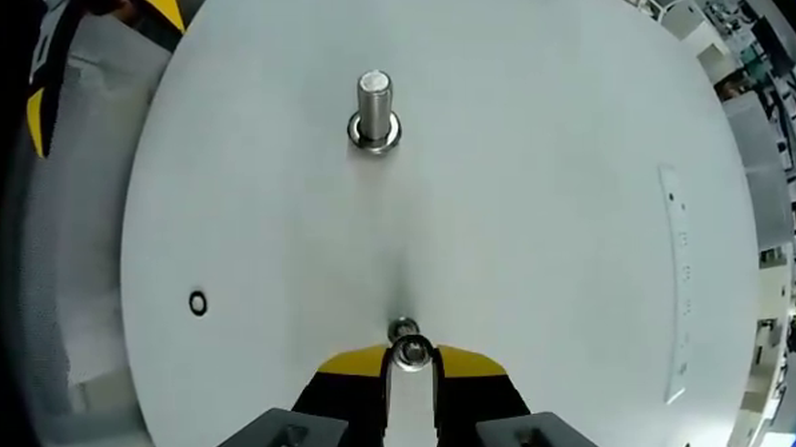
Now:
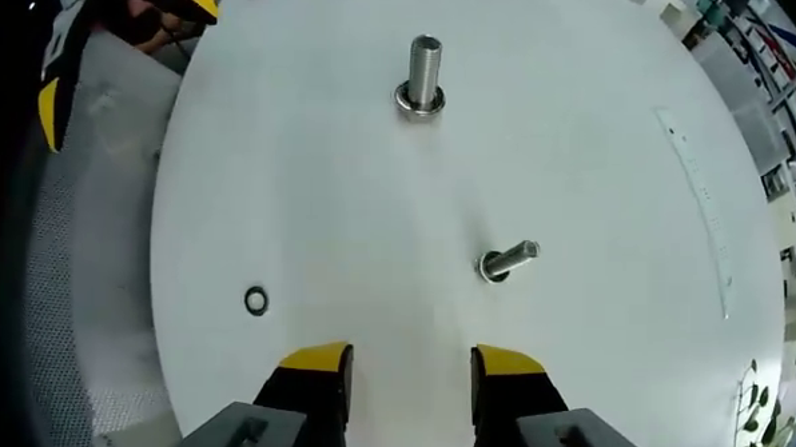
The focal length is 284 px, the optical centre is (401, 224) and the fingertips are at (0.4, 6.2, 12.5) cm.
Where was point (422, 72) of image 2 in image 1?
[372, 110]
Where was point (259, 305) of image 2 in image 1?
[199, 307]
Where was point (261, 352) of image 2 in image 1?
[203, 348]
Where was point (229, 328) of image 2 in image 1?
[177, 323]
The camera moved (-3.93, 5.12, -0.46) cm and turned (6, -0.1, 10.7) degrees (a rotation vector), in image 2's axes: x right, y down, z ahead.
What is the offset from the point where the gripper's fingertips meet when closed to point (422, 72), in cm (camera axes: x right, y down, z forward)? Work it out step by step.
Same point in image 1: (372, 110)
Lens distortion: too large to triangulate
Depth: about 15.8 cm
Right of the camera: about 1.3 cm
Down from the camera: about -9.4 cm
From the fingertips = (right, down, depth) - fingertips = (1.3, -9.4, 15.8) - (0.4, 6.2, 12.5) = (0.9, -15.6, 3.3) cm
Would closing now pinch that exact spot? no
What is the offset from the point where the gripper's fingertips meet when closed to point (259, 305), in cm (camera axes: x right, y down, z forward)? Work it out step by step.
Same point in image 1: (199, 307)
Lens distortion: too large to triangulate
Depth: about 15.6 cm
Right of the camera: about -8.8 cm
Down from the camera: about 5.0 cm
From the fingertips = (right, down, depth) - fingertips = (-8.8, 5.0, 15.6) - (0.4, 6.2, 12.5) = (-9.2, -1.2, 3.1) cm
Would closing now pinch that exact spot? no
